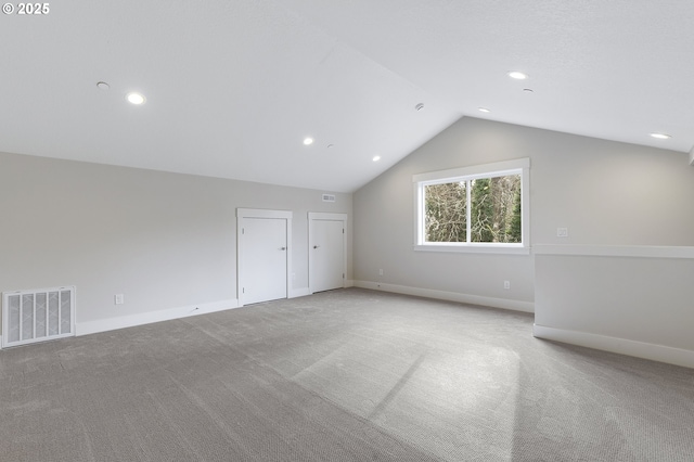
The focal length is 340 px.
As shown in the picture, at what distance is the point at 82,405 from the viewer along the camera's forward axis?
7.96 ft

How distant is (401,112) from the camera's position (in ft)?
16.3

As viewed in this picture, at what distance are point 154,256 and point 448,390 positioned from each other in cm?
416

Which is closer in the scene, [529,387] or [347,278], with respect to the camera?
[529,387]

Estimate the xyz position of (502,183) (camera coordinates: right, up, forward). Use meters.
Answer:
(2.57, 0.78, 5.56)

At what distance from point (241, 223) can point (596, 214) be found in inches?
206

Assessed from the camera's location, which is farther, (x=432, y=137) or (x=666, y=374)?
(x=432, y=137)

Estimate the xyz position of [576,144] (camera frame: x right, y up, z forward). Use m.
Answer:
(3.14, 1.18, 4.61)

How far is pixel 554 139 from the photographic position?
4781 mm

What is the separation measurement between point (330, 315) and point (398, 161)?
339 cm

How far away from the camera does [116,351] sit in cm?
351

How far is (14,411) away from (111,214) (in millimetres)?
2624

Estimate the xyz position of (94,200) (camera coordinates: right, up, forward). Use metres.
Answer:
(-3.19, 0.39, 4.27)

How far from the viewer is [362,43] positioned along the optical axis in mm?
3021

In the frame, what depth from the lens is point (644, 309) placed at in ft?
10.6

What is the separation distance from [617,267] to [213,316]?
16.6 feet

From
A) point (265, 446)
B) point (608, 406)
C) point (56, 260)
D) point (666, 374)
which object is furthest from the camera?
point (56, 260)

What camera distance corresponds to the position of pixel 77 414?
7.53 ft

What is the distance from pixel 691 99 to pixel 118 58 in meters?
4.38

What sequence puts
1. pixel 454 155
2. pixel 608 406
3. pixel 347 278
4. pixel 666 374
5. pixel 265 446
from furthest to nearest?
pixel 347 278
pixel 454 155
pixel 666 374
pixel 608 406
pixel 265 446

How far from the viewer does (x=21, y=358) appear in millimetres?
3377

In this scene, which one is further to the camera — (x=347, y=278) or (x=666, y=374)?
(x=347, y=278)

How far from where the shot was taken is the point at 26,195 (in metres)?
3.83
